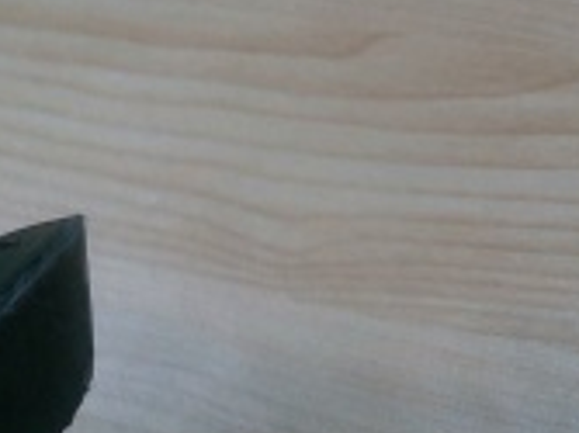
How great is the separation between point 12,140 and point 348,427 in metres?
0.099

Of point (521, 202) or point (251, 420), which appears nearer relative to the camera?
point (251, 420)

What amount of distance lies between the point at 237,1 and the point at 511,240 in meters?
0.102

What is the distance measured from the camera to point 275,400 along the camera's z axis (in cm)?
12.8

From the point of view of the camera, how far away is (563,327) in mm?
138

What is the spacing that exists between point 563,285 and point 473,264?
0.057ft

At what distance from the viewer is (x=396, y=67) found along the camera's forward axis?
187 mm

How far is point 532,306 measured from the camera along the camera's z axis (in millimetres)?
141

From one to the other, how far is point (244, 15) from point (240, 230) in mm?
74

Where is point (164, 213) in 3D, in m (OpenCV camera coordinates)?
(-0.025, -0.001, 0.156)

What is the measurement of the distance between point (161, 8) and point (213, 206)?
0.073 m

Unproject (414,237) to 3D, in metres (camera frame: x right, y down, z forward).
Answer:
(0.025, 0.004, 0.152)

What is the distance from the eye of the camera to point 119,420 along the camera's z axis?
0.125m

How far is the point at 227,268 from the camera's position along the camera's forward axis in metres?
0.146

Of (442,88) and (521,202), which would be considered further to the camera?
(442,88)

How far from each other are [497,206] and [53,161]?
9.6cm

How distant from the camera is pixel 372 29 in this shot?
0.198 meters

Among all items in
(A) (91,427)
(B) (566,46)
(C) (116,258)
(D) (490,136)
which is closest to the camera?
(A) (91,427)

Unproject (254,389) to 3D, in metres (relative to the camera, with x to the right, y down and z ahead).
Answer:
(-0.006, 0.030, 0.129)

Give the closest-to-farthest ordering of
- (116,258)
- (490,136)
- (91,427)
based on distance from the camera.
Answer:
(91,427) → (116,258) → (490,136)

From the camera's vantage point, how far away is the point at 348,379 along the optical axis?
0.131m

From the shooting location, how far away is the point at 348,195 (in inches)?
6.27

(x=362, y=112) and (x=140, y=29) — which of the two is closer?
(x=362, y=112)
